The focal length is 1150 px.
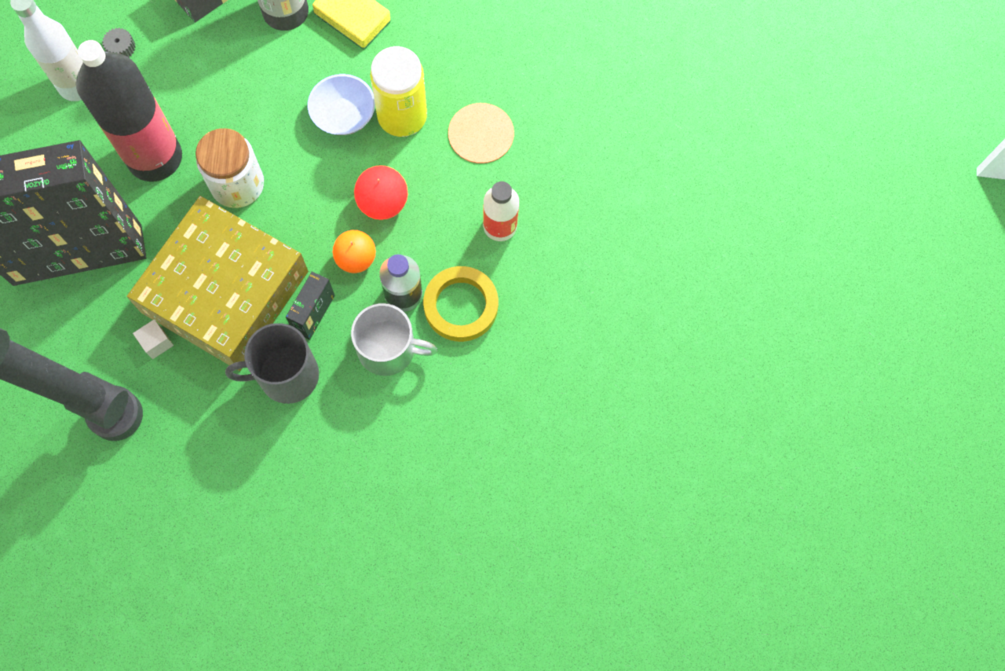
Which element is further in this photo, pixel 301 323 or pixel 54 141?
pixel 54 141

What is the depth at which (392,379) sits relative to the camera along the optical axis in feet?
5.573

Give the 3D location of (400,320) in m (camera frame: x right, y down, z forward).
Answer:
(-0.150, -0.023, 1.689)

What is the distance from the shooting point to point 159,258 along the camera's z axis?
65.55 inches

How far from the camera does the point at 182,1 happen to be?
1829 mm

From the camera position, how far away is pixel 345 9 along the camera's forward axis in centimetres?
184.6

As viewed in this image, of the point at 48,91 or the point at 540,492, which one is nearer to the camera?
the point at 540,492

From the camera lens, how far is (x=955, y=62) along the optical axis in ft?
6.149

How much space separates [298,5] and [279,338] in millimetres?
553

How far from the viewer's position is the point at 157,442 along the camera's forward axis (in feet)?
5.458

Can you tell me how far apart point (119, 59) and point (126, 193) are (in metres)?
0.281

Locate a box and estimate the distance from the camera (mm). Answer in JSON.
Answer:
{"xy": [61, 215], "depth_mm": 1551}

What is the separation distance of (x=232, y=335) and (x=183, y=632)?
416mm

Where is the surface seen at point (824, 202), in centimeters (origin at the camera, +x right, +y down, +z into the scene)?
(50.4, -20.8, 179.7)

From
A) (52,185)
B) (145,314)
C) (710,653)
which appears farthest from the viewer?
(145,314)

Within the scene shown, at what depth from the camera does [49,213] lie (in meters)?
1.537

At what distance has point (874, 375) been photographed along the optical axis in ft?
5.627

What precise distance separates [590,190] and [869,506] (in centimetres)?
62.9
